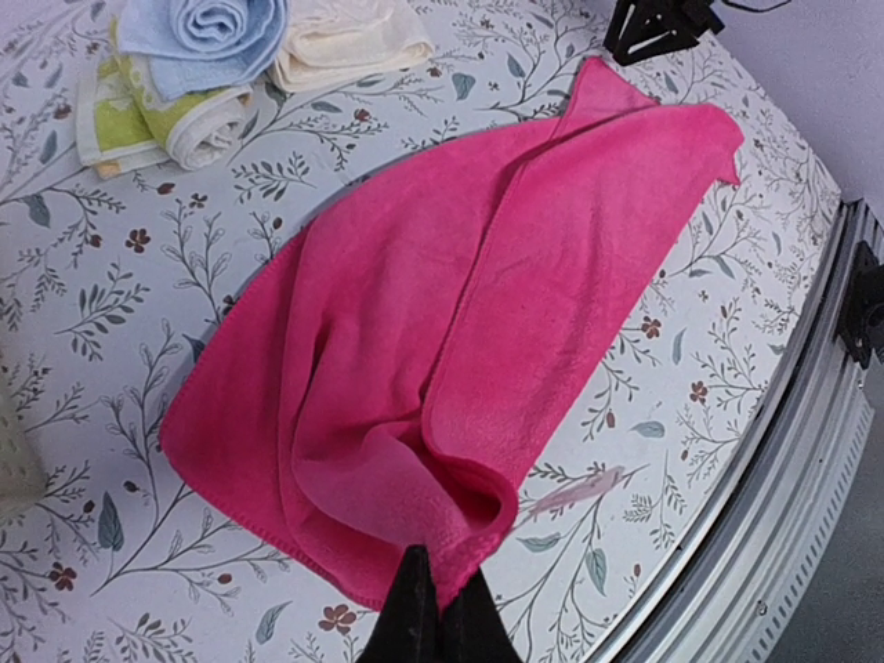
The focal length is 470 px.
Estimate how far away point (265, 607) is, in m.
0.210
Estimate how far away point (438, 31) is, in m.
0.354
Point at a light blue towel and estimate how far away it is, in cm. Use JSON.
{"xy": [203, 44], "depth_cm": 22.2}
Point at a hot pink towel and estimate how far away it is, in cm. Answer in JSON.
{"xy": [369, 408], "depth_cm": 24.2}
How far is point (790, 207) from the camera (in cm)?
41.7
